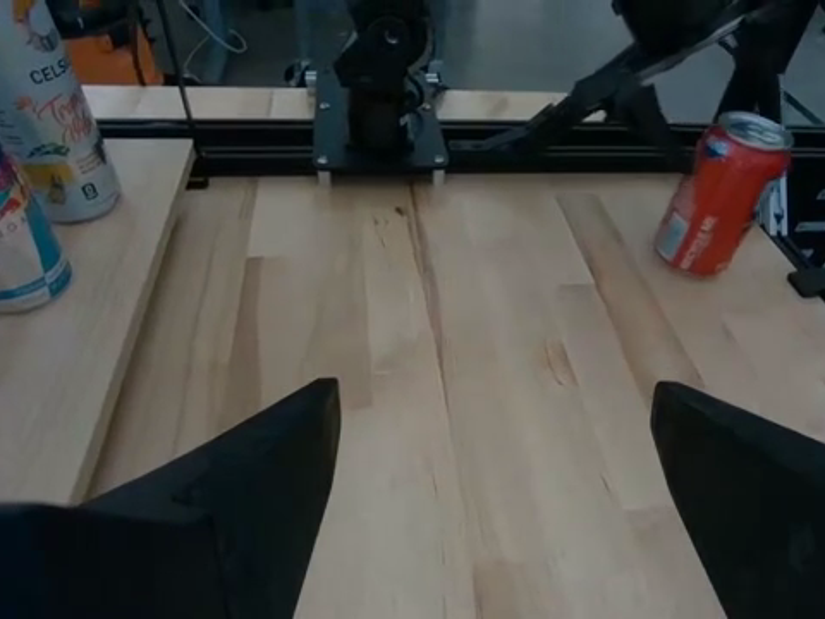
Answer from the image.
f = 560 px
Is a small leftward camera yaw a good way to centre the can at x=0, y=35?
A: no
B: yes
-> B: yes
Which of the lid at x=753, y=129 or the can at x=0, y=35 would come nearer the other if slid rightward in the camera's view?
A: the can
B: the lid
-> A: the can
When adding a border on one side to centre the lid at x=753, y=129, which side gets the border, right or left?
A: right
B: left
-> A: right
